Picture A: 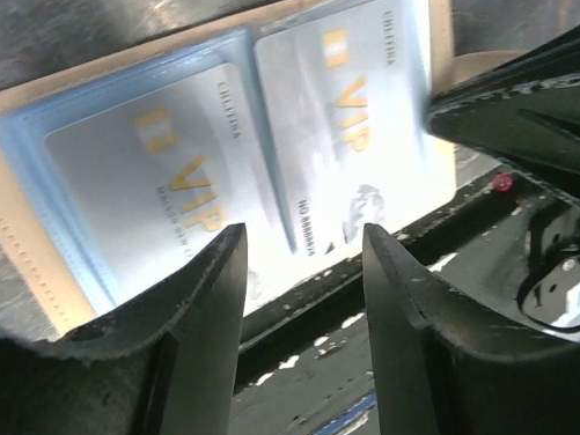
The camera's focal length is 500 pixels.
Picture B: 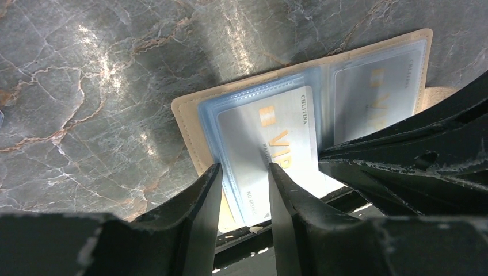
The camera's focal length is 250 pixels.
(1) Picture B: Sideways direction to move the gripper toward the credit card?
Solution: right
